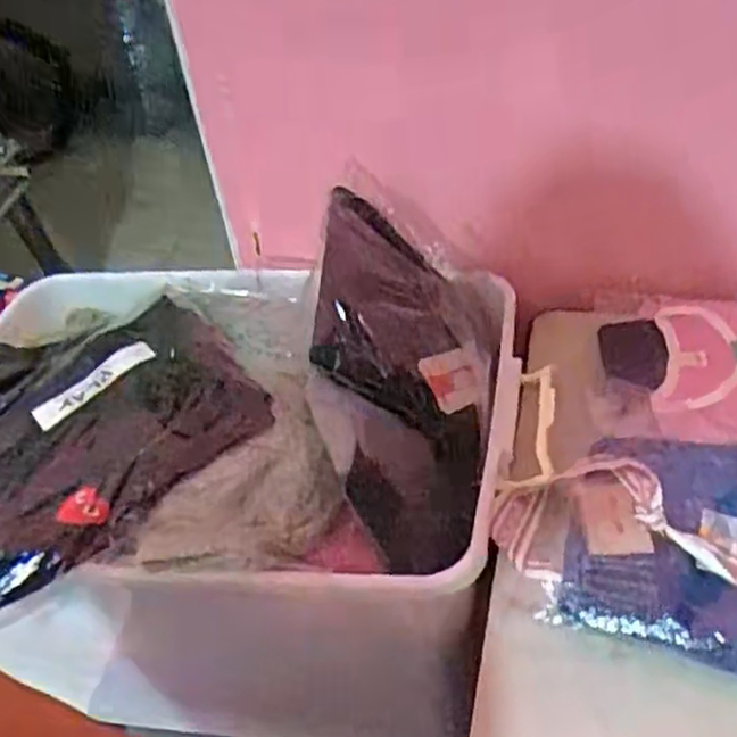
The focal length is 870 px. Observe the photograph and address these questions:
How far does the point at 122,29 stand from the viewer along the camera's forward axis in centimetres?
232.4

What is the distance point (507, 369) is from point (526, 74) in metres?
0.260

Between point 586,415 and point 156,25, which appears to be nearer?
point 586,415

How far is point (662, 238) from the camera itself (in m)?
0.883

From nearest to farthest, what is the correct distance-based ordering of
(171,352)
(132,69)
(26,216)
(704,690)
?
(704,690) < (171,352) < (26,216) < (132,69)

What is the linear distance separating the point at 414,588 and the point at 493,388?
18.4 centimetres

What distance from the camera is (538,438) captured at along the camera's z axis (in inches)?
26.16

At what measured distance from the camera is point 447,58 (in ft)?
1.499

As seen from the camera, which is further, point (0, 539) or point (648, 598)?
point (0, 539)

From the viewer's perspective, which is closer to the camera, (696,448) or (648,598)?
(648,598)

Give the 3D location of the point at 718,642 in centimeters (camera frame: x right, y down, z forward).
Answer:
(21.4, 16.8, 52.3)

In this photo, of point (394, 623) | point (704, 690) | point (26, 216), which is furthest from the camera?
point (26, 216)

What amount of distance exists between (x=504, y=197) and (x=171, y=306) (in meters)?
0.324

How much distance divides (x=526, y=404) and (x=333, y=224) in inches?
8.67

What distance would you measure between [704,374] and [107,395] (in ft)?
1.602

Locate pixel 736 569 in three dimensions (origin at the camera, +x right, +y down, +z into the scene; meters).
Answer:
(0.247, 0.135, 0.573)

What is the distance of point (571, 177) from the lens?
750 mm

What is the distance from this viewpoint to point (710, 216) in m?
0.866

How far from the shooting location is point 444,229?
83.1cm

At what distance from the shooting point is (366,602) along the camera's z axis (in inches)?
23.84

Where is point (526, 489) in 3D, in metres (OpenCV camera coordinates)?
(0.120, 0.093, 0.657)

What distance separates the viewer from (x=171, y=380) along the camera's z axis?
714 mm

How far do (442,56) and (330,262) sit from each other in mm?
248
